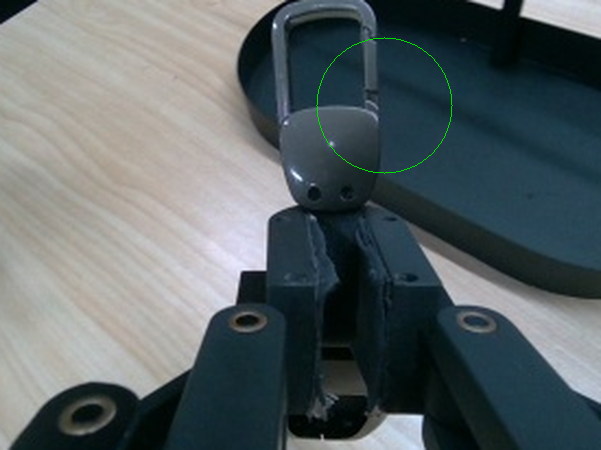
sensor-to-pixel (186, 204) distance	0.291 metres.
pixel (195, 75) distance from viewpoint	0.356 metres.
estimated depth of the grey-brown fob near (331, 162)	0.079 metres.
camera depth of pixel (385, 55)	0.339 metres.
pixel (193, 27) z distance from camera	0.391 metres.
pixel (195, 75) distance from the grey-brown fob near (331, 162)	0.307 metres.
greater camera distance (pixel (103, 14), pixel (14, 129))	Pixel (103, 14).
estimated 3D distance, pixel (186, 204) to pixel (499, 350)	0.249 metres.
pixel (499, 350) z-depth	0.063 metres.
